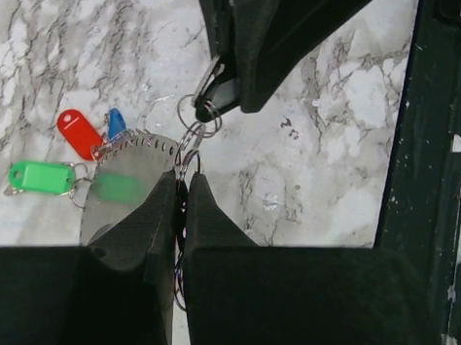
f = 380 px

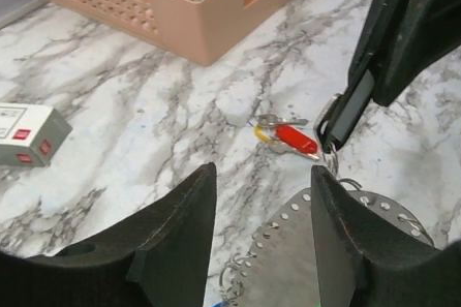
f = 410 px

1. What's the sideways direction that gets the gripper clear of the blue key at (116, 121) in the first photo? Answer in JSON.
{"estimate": "right"}
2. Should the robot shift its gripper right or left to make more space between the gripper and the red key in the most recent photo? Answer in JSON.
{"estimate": "left"}
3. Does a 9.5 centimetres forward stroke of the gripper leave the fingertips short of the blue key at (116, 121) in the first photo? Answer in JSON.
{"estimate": true}
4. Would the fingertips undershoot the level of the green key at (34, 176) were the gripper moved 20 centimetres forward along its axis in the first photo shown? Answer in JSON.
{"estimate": false}
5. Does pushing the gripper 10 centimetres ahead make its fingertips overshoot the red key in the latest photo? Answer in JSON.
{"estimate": false}
